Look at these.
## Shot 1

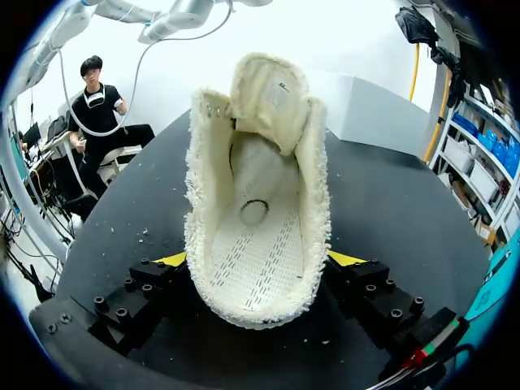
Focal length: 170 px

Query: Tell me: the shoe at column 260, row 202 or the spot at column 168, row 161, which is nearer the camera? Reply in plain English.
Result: The shoe at column 260, row 202 is closer to the camera.
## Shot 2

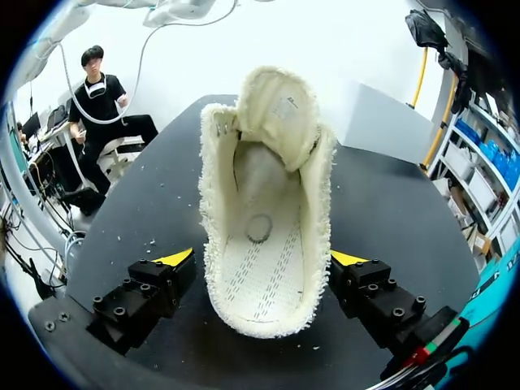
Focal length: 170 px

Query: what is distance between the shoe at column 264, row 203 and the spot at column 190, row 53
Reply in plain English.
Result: Somewhere around 157.6 cm.
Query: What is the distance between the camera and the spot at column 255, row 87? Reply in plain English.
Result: Depth: 12.0 cm.
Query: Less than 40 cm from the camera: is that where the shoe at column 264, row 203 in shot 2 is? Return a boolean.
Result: True
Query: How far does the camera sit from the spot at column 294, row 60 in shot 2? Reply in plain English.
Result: Estimated at 109.5 cm.
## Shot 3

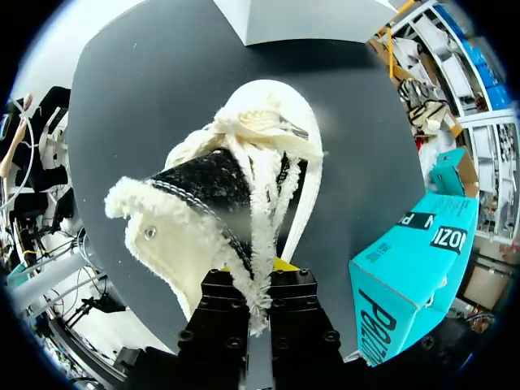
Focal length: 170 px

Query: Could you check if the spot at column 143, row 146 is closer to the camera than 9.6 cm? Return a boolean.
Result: False
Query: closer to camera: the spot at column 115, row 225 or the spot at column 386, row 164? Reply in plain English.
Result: That's the spot at column 115, row 225.
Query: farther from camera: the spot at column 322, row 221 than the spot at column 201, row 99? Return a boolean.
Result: True
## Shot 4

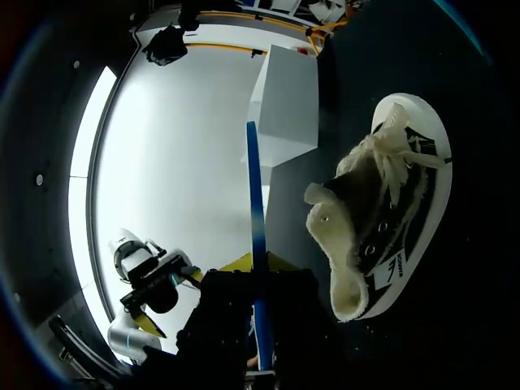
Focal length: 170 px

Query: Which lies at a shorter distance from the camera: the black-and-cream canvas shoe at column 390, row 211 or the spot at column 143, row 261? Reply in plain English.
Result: It looks like the black-and-cream canvas shoe at column 390, row 211 is nearer.
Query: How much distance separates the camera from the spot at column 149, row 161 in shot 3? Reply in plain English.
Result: Roughly 19.1 cm from the viewpoint.
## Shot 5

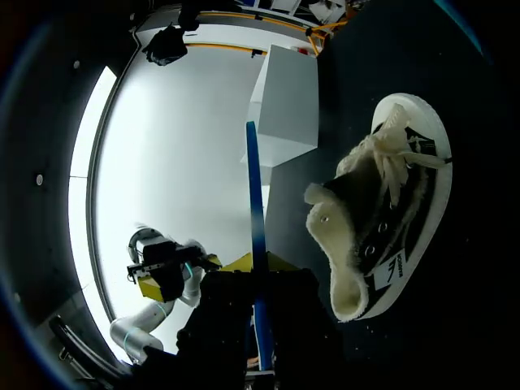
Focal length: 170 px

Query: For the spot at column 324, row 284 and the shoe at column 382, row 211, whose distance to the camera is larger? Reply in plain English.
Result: The spot at column 324, row 284.
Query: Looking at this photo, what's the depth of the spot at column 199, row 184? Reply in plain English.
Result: The depth is 150.1 cm.
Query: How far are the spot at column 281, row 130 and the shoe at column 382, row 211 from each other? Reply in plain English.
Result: It's about 29.3 cm.
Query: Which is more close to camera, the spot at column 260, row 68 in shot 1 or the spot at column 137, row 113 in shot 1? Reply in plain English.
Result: The closer one is the spot at column 260, row 68 in shot 1.
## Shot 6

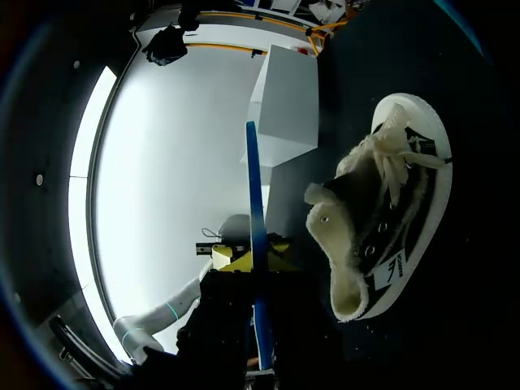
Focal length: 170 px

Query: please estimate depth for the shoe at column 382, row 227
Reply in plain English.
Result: It's 9.8 cm away.
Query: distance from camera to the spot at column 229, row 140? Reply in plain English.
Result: The camera is 153.8 cm from the spot at column 229, row 140.
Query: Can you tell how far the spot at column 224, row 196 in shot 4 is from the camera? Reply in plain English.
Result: Maybe 154.8 cm.
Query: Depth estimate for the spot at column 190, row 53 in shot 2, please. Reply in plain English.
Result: Close to 99.8 cm.
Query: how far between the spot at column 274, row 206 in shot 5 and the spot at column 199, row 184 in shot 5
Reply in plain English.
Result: Roughly 106.5 cm in a straight line.
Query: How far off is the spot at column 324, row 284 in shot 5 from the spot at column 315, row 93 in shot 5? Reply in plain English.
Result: The distance is about 43.0 cm.
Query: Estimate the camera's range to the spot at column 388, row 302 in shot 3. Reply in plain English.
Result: 14.2 cm.
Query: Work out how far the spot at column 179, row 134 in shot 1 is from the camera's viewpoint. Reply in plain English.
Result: Around 30.0 cm.
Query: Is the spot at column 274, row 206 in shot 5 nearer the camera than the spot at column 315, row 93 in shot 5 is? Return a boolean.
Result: False
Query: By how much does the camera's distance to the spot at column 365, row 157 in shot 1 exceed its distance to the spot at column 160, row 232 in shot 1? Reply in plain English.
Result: My estimate is 14.1 cm.
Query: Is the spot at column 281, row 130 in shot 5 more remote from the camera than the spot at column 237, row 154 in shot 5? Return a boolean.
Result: False
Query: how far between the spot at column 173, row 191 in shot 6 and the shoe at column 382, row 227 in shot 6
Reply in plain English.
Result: Around 162.3 cm.
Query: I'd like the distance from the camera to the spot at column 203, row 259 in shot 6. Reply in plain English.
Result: Depth: 150.3 cm.
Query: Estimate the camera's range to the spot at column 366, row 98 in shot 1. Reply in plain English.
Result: Roughly 25.4 cm from the viewpoint.
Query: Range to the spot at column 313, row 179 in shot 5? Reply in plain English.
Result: Roughly 37.5 cm from the viewpoint.
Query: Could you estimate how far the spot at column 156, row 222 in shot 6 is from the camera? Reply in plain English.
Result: I'd estimate 140.4 cm.
